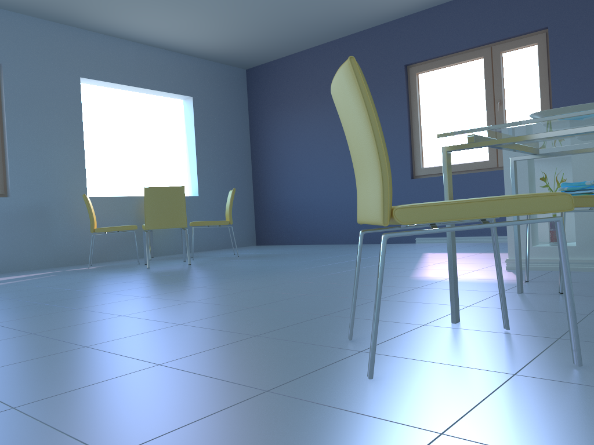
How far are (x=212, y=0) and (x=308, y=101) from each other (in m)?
1.97

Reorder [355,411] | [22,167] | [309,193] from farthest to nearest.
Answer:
[309,193] → [22,167] → [355,411]

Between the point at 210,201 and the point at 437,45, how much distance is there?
3.32m

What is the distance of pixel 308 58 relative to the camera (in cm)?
655

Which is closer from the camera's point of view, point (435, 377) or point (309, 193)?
point (435, 377)

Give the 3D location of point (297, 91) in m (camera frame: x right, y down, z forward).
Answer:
(0.01, -1.71, 6.68)

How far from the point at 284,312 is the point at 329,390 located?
914mm

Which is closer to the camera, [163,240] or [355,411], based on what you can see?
[355,411]

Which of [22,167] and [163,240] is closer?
[22,167]

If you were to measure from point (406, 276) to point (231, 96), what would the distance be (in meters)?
4.90

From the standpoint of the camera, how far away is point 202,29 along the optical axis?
5.69 m

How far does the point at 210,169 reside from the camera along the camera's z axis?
6734mm

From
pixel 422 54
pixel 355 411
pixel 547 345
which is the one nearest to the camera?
pixel 355 411

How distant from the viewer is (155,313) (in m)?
2.12

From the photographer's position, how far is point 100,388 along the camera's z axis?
3.80 ft

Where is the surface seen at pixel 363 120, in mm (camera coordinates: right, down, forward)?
(147, -224, 1130)

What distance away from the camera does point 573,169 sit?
2648 mm

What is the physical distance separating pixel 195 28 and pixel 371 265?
3578 mm

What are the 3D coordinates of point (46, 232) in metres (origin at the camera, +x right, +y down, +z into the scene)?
(-2.49, 0.10, 5.11)

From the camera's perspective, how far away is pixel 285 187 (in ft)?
22.6

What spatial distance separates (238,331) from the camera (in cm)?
168

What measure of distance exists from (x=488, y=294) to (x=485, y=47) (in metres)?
3.82

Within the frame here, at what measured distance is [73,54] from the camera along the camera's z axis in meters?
5.39
